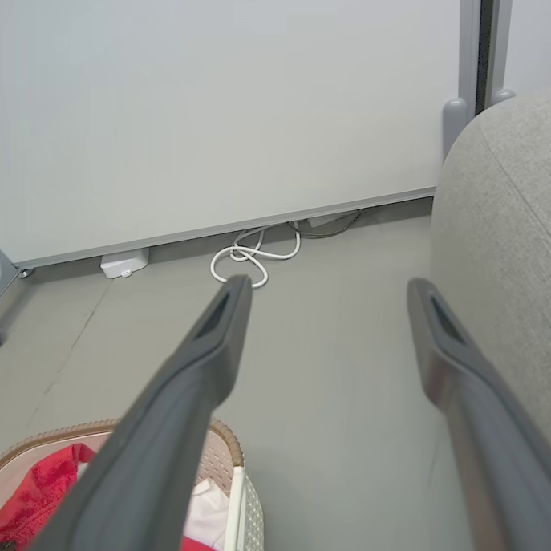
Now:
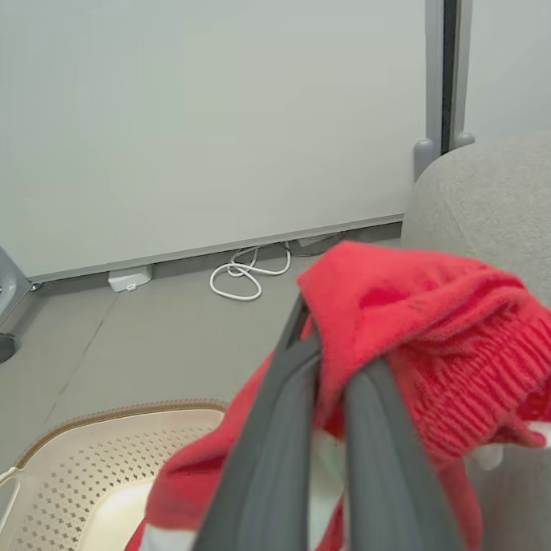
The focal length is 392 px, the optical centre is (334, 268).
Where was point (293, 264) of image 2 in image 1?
[303, 247]
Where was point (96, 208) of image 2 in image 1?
[80, 186]
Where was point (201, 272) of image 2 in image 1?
[202, 256]
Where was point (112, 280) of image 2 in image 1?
[105, 265]
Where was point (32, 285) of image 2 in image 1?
[21, 271]
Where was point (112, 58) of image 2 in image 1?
[85, 5]
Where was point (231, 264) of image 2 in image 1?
[234, 247]
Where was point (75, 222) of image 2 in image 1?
[59, 202]
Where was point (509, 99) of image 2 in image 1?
out of view
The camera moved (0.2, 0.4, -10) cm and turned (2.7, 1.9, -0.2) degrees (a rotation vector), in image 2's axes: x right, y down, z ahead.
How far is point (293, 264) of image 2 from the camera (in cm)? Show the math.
Same point in image 1: (303, 247)
Lens distortion: small
Corrected for the turn = (303, 247) rotated by (-2.7, -1.9, 0.2) degrees = (290, 265)
Parallax in x = 290 - 293 = -3 px, too small to triangulate
Depth by eye ~ 90.7 cm
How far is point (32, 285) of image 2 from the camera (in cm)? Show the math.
Same point in image 1: (21, 271)
Lens distortion: too large to triangulate
Depth by eye ~ 91.7 cm
